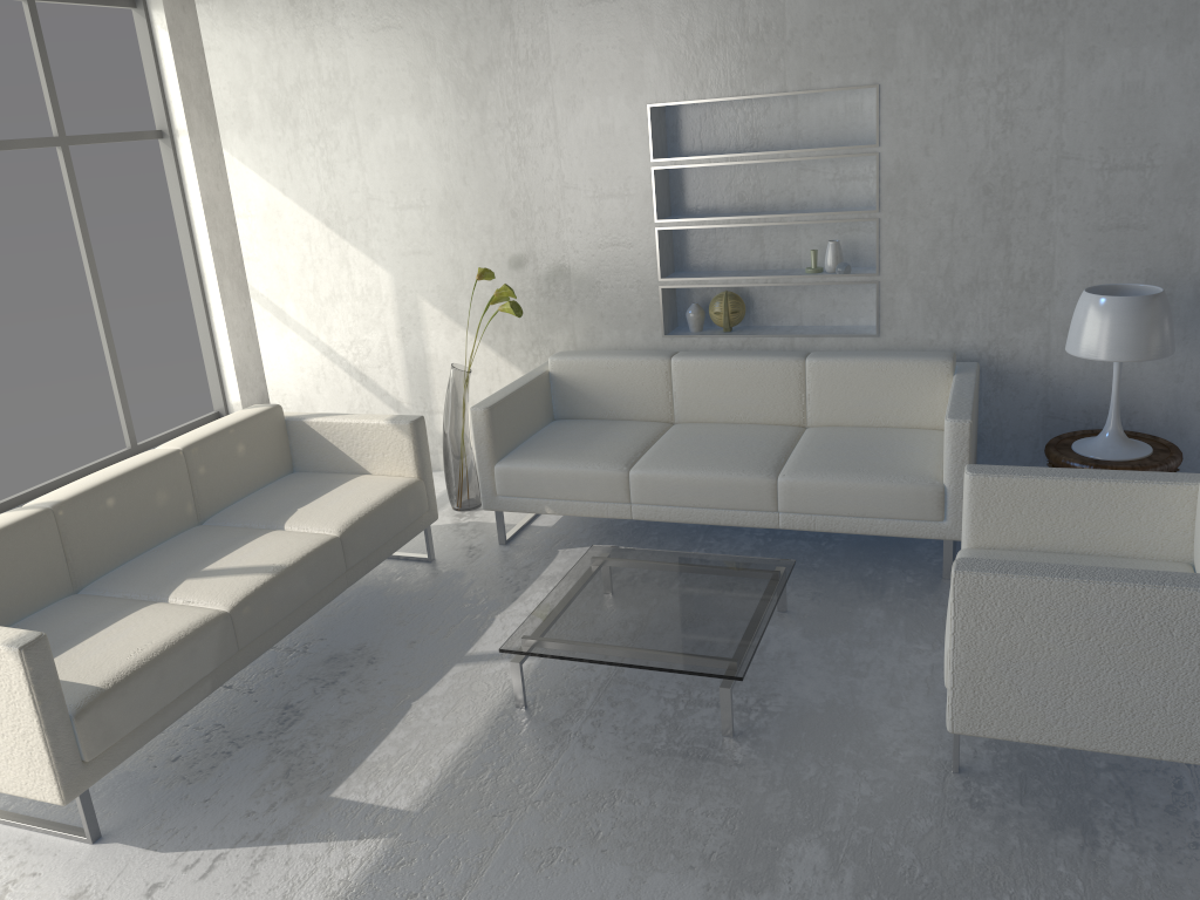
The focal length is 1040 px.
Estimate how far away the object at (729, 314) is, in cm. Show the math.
Edges: (740, 296), (713, 323)
True size ≈ 16.6 cm
Apparent size = √((740 - 713)² + (323 - 296)²) = 38 px
Distance from the camera = focal length · true size / apparent size = 1040 · 16.6 / 38 = 454.3 cm
